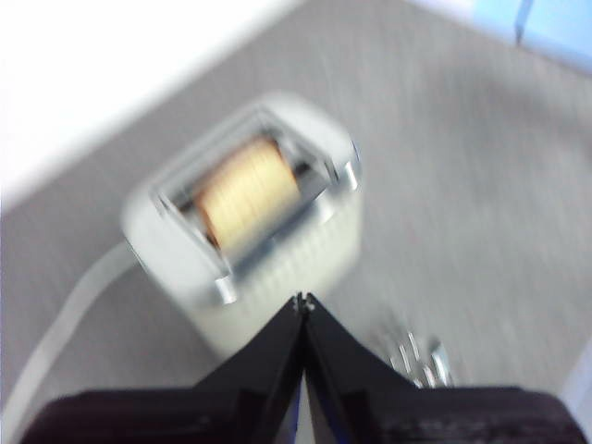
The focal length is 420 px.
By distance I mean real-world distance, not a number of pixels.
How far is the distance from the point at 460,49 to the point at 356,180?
0.544 meters

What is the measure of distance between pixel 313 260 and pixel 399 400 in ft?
1.340

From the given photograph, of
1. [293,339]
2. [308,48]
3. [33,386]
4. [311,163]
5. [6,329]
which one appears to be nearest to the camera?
[293,339]

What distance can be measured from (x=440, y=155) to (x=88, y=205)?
1.918 feet

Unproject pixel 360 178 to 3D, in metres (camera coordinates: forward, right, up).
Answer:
(0.458, 0.062, 0.048)

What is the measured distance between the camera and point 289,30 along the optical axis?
90.9cm

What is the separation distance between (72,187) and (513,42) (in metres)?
0.870

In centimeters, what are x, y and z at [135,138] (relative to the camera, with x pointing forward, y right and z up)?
(76.4, -30.3, 15.3)

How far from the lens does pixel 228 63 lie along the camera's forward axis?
33.78 inches

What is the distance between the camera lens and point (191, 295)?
393 mm

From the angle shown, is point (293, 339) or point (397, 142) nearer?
point (293, 339)

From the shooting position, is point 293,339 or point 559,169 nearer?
point 293,339

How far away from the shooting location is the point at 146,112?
0.797m

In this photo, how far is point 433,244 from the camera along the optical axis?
0.602m

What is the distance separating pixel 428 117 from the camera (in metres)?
0.742

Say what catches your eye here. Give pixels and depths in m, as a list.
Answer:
- toaster [269, 251]: 0.410 m
- bread [248, 190]: 0.407 m

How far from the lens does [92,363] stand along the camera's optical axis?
1.780 feet

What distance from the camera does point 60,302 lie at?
59.7 centimetres
